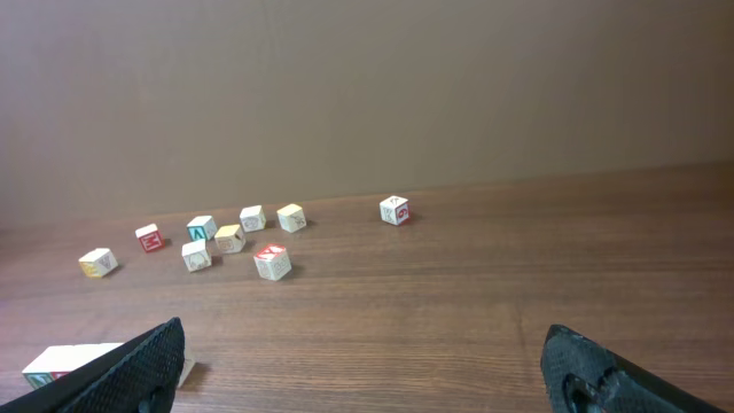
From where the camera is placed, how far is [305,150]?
24.75 inches

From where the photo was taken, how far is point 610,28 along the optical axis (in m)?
0.493

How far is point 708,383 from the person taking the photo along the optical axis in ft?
0.847

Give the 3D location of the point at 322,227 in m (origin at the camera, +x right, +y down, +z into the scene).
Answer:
(-0.061, 0.033, 0.561)

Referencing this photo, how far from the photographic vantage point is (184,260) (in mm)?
538

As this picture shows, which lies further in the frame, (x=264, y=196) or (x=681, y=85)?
(x=264, y=196)

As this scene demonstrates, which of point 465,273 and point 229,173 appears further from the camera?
point 229,173

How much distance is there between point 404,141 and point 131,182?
52.0 centimetres

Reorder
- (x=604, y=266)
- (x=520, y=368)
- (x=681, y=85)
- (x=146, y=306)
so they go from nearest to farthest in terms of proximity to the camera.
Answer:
(x=520, y=368)
(x=604, y=266)
(x=146, y=306)
(x=681, y=85)

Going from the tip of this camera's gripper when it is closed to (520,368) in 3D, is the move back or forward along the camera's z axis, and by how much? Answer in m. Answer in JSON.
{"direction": "forward", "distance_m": 0.196}

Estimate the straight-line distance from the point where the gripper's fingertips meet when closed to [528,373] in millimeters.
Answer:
249

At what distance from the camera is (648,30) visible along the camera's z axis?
48.8 cm

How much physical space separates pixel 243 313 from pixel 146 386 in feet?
1.141

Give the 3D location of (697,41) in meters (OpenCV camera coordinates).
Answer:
(0.441, -0.216, 0.487)

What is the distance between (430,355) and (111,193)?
0.695m

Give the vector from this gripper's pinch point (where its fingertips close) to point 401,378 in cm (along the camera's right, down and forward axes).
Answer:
(3.2, 10.6, 20.7)

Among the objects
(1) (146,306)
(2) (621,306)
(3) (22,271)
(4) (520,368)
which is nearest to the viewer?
(4) (520,368)

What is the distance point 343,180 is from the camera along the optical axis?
64.3 cm

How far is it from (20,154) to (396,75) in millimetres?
730

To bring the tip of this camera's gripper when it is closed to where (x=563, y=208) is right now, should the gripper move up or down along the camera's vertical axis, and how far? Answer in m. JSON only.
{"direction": "up", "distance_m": 0.031}

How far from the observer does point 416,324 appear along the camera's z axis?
352 mm

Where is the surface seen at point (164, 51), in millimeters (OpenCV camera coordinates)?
(-314, -244, 583)

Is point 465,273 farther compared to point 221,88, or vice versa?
point 221,88

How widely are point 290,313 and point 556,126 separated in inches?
18.33

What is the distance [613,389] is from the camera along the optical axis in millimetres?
69

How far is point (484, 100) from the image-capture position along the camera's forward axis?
55.5 cm

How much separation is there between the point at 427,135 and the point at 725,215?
377 mm
